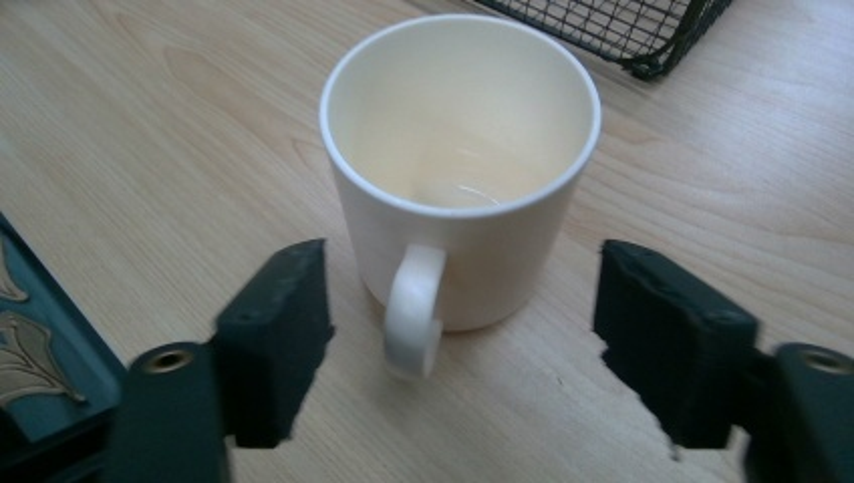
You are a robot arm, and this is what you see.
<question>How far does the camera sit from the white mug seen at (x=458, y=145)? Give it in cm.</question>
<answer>roughly 19.8 cm</answer>
